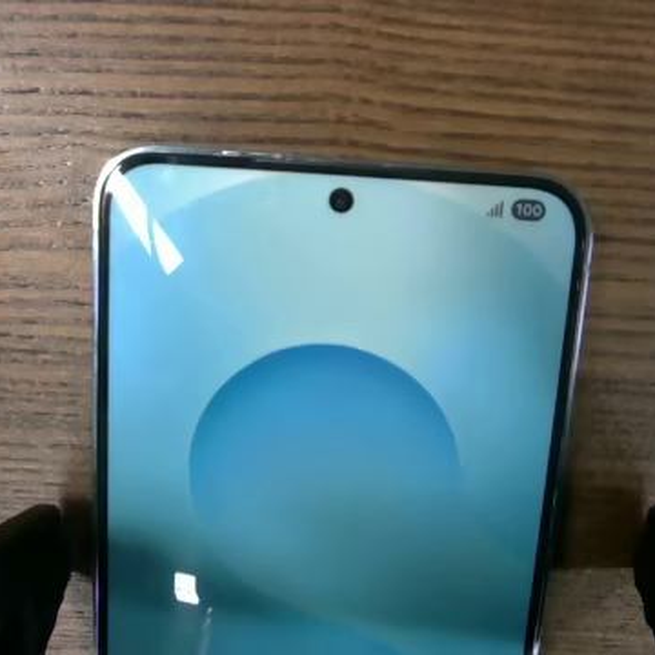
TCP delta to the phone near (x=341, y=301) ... left 0.2 centimeters, then up 3.7 centimeters, then forward 1.0 centimeters
